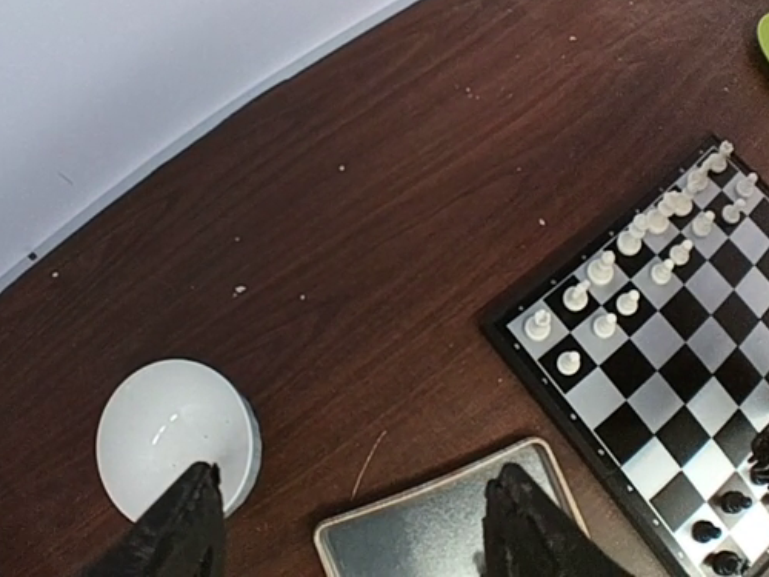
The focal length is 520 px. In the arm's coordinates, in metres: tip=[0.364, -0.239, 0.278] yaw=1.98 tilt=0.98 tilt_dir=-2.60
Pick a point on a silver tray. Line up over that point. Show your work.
Silver tray: at (422, 531)
Going straight down, the gripper lands at: (430, 500)
Offset right in the picture ≈ -0.006 m
Offset up in the picture ≈ -0.022 m
Picture right, in the arm's axes = (cos(yaw), sin(yaw)) = (cos(1.98), sin(1.98)) = (-0.398, 0.917)
Picture up, in the arm's axes = (-sin(yaw), cos(yaw)) = (-0.917, -0.398)
Move = offset right × picture right + offset up × picture up = -0.006 × (-0.398, 0.917) + (-0.022) × (-0.917, -0.398) = (0.023, 0.003) m
Goal = tip + move = (0.364, -0.239) + (0.023, 0.003) = (0.387, -0.236) m
Distance to move = √(0.023² + 0.003²) = 0.023 m
Lined up already (within 0.02 m)? 0.023 ≥ 0.02, so no
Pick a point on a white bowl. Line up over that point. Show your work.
White bowl: at (176, 414)
Going straight down, the gripper lands at: (430, 500)
Offset right in the picture ≈ -0.178 m
Offset up in the picture ≈ 0.057 m
Picture right, in the arm's axes = (cos(yaw), sin(yaw)) = (cos(1.98), sin(1.98)) = (-0.398, 0.917)
Picture up, in the arm's axes = (-sin(yaw), cos(yaw)) = (-0.917, -0.398)
Move = offset right × picture right + offset up × picture up = -0.178 × (-0.398, 0.917) + 0.057 × (-0.917, -0.398) = (0.019, -0.186) m
Goal = tip + move = (0.364, -0.239) + (0.019, -0.186) = (0.383, -0.425) m
Distance to move = √(0.019² + (-0.186)²) = 0.187 m
Lined up already (within 0.02 m)? 0.187 ≥ 0.02, so no
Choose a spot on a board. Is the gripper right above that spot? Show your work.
Board: at (668, 400)
Going straight down, the gripper lands at: (430, 500)
Offset right in the picture ≈ 0.170 m
Offset up in the picture ≈ 0.047 m
Picture right, in the arm's axes = (cos(yaw), sin(yaw)) = (cos(1.98), sin(1.98)) = (-0.398, 0.917)
Picture up, in the arm's axes = (-sin(yaw), cos(yaw)) = (-0.917, -0.398)
Move = offset right × picture right + offset up × picture up = 0.170 × (-0.398, 0.917) + 0.047 × (-0.917, -0.398) = (-0.111, 0.137) m
Goal = tip + move = (0.364, -0.239) + (-0.111, 0.137) = (0.253, -0.102) m
Distance to move = √((-0.111)² + 0.137²) = 0.176 m
Lined up (within 0.02 m)? 0.176 ≥ 0.02, so no
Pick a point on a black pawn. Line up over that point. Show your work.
Black pawn: at (706, 531)
Going straight down, the gripper lands at: (430, 500)
Offset right in the picture ≈ 0.186 m
Offset up in the picture ≈ -0.048 m
Picture right, in the arm's axes = (cos(yaw), sin(yaw)) = (cos(1.98), sin(1.98)) = (-0.398, 0.917)
Picture up, in the arm's axes = (-sin(yaw), cos(yaw)) = (-0.917, -0.398)
Move = offset right × picture right + offset up × picture up = 0.186 × (-0.398, 0.917) + (-0.048) × (-0.917, -0.398) = (-0.030, 0.190) m
Goal = tip + move = (0.364, -0.239) + (-0.030, 0.190) = (0.334, -0.049) m
Distance to move = √((-0.030)² + 0.190²) = 0.192 m
Lined up already (within 0.02 m)? 0.192 ≥ 0.02, so no
